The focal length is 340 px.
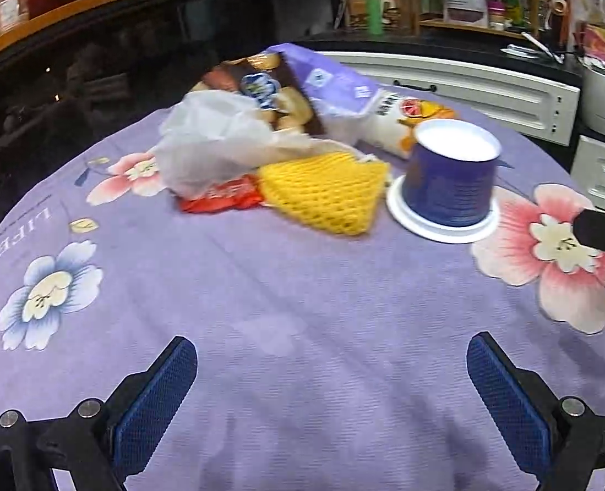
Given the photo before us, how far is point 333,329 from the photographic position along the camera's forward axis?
18.4 cm

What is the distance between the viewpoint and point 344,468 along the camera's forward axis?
4.96 inches

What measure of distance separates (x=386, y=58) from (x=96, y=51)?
78.59 inches

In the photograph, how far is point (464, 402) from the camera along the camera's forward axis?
138 millimetres

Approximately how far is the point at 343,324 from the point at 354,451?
0.241 ft

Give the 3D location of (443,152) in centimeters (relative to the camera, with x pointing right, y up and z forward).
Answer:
(8.9, 6.0, 19.6)

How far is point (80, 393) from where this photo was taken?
0.17 metres

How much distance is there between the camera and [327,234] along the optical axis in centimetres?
24.5

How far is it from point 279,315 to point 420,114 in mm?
203

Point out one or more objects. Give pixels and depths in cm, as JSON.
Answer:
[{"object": "white plastic bag", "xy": [210, 137], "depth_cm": 24.5}]

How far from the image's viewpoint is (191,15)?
1478mm

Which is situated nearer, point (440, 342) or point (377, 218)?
point (440, 342)

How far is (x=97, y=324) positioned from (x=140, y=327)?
4.3 centimetres

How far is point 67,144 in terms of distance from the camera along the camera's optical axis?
123.7cm

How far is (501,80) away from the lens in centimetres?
58.3

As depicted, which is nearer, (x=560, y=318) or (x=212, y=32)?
(x=560, y=318)

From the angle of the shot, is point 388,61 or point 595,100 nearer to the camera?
point 595,100

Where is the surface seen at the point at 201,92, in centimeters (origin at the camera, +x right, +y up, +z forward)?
(-8.5, 12.5, 24.9)
